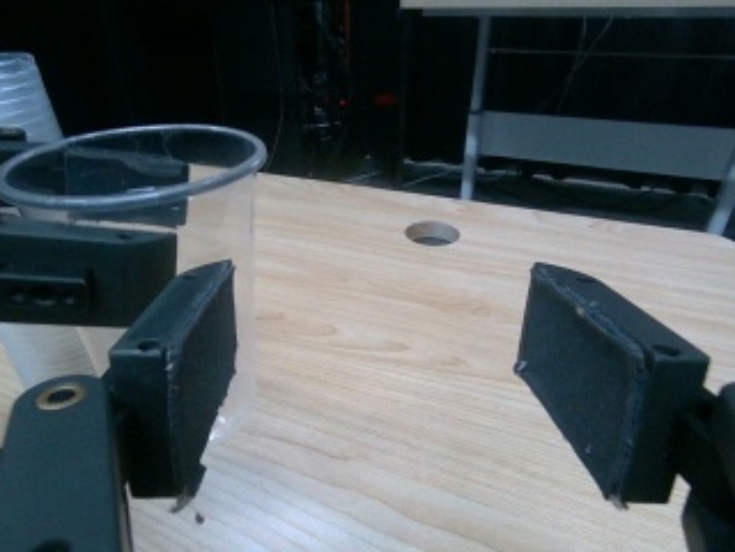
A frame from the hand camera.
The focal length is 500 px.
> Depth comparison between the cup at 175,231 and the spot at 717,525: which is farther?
the cup at 175,231
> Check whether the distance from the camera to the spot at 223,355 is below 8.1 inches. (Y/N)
Y
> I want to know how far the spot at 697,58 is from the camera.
about 65.9 inches
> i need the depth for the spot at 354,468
about 9.8 inches
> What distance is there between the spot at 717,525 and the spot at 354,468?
about 7.9 inches
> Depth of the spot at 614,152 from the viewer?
about 63.2 inches
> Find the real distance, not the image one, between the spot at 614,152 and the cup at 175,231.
about 68.1 inches
